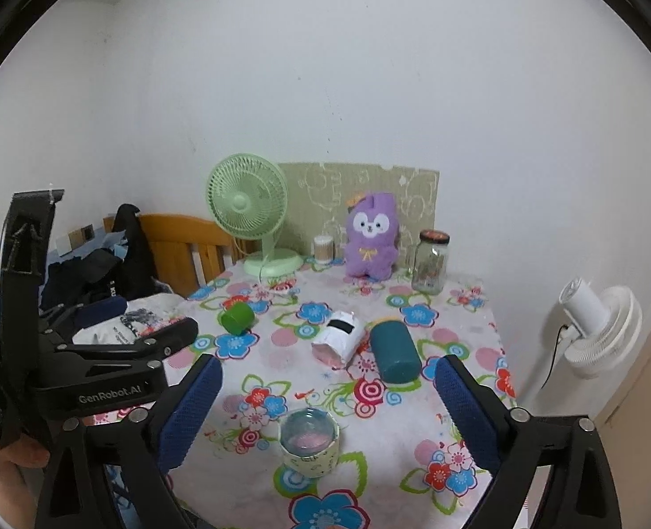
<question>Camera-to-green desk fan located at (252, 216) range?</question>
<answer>62.7 centimetres</answer>
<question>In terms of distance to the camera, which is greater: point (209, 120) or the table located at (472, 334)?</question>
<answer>point (209, 120)</answer>
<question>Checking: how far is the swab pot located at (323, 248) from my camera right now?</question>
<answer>78.0 centimetres</answer>
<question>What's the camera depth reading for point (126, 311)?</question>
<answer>67.0 centimetres</answer>
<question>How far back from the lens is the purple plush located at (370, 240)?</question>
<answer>67.3 centimetres</answer>
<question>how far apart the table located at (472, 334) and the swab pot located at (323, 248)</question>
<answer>46.3 centimetres</answer>
